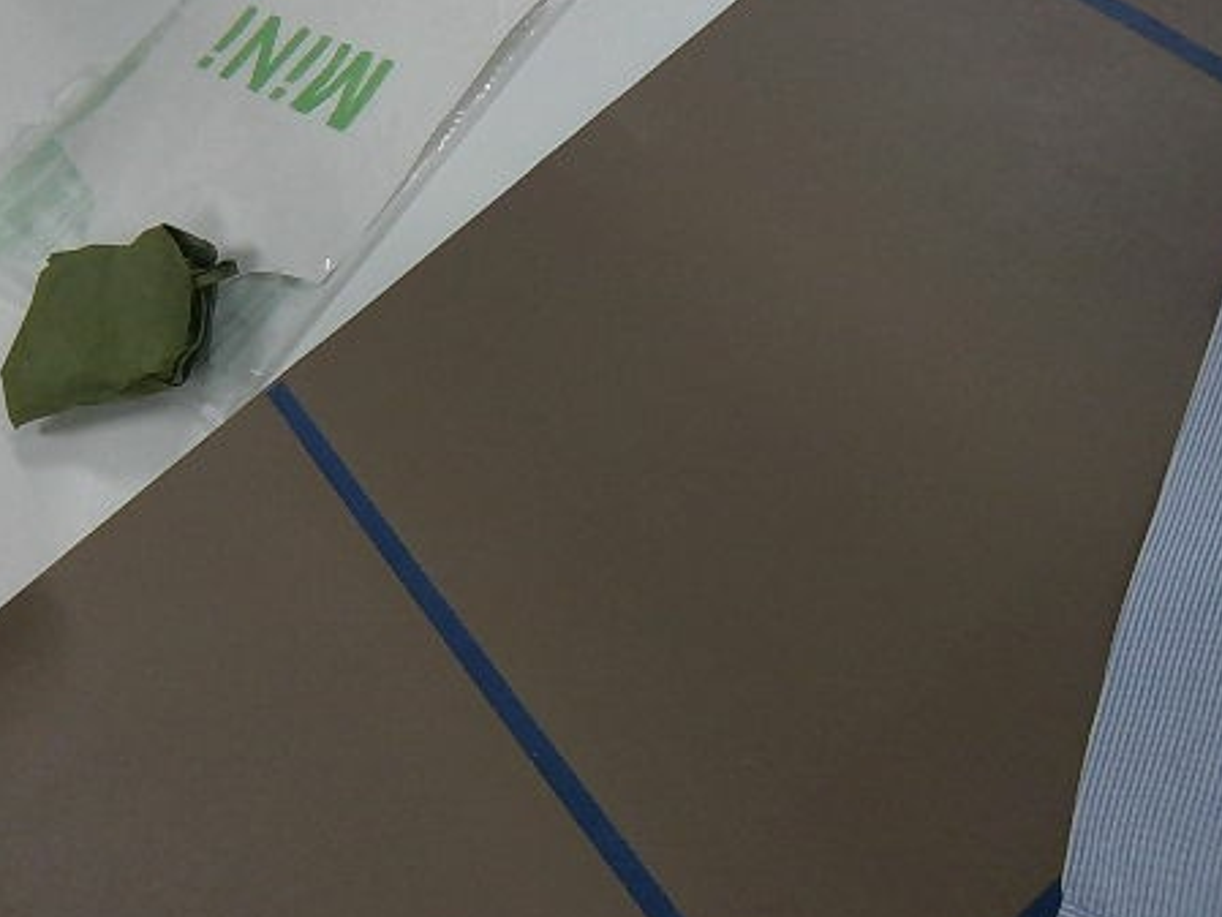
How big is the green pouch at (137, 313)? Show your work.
True size ≈ 12.4 cm
Endpoints: (11, 346), (214, 294)
Size in pixels = √((214 - 11)² + (346 - 294)²) = 210 px
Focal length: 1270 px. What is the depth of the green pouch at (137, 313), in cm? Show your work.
Depth = focal length · true size / size in pixels = 1270 · 12.4 / 210 = 75.0 cm
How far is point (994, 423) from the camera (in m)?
0.498
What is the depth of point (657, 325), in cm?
55.9
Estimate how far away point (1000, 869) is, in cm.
42.6
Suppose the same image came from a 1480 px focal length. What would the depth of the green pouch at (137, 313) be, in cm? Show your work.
Depth = focal length · true size / size in pixels = 1480 · 12.4 / 210 = 87.4 cm
